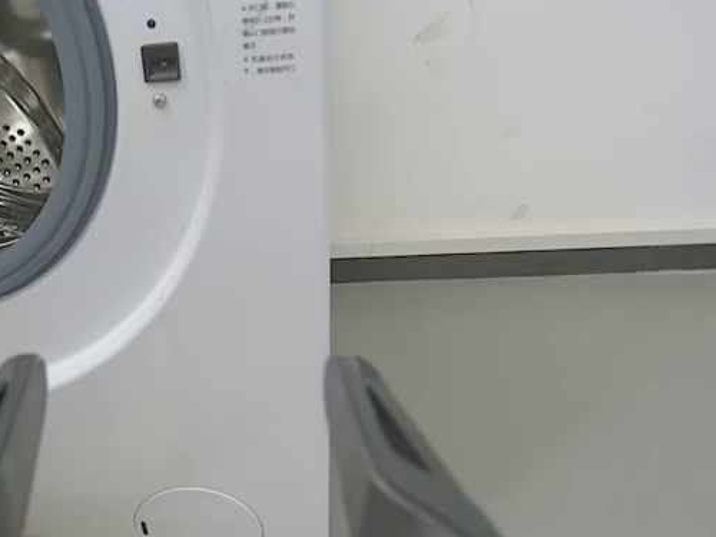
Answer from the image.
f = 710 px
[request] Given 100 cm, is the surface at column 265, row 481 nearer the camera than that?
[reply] Yes
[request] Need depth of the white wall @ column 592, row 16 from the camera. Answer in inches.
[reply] Roughly 39.6 in
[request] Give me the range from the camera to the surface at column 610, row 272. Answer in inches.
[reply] Roughly 46.5 in
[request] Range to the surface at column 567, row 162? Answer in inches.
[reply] Roughly 43.1 in
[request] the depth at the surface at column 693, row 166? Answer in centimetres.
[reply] Roughly 111.0 cm
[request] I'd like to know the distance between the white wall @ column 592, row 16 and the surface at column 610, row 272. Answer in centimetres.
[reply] Roughly 37.4 cm
